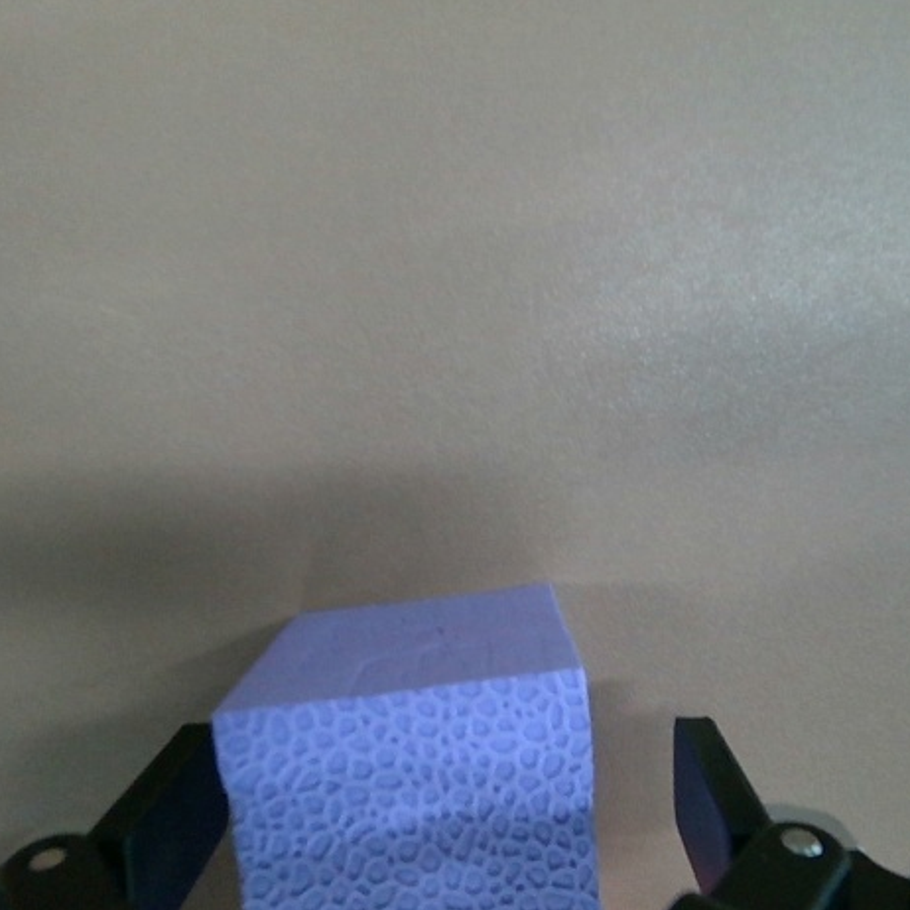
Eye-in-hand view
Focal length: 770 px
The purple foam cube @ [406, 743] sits 47 millimeters from the gripper's fingertips.
